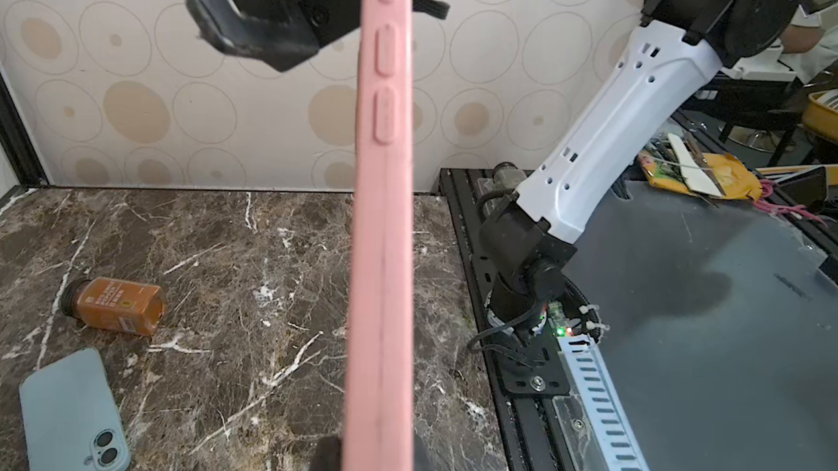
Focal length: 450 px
To keep a napkin apart from the grey-blue phone seen at column 73, row 430, which side of the photo, left or right, should it be placed on? Answer in JSON.

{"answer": "right"}

Suppose the image is mirrored across its vertical midline. Is the grey-blue phone seen at column 73, row 430 then left or right of centre? Answer in JSON.

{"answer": "right"}

If a hook dragged the orange bottle seen at column 113, row 305 horizontally until it lined up with the picture's centre, would it move right or left? Answer in JSON.

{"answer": "right"}

In a per-half count of items, which half's total, right or left, does the orange bottle seen at column 113, row 305 not add to? Answer in JSON.

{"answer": "right"}

